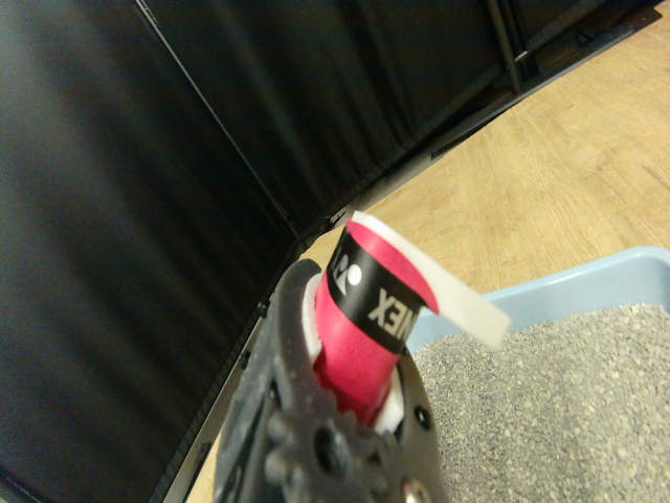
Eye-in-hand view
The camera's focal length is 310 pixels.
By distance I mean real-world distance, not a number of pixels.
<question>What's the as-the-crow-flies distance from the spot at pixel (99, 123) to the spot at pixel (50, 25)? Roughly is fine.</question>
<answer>17 cm</answer>
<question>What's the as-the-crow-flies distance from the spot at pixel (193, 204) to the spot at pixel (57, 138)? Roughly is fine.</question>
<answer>23 cm</answer>
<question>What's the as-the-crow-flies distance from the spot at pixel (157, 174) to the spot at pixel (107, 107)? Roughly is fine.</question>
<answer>13 cm</answer>
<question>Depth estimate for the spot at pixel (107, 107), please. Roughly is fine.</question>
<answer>51 cm</answer>
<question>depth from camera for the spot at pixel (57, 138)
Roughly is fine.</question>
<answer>49 cm</answer>
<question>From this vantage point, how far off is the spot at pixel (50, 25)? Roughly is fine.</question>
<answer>48 cm</answer>
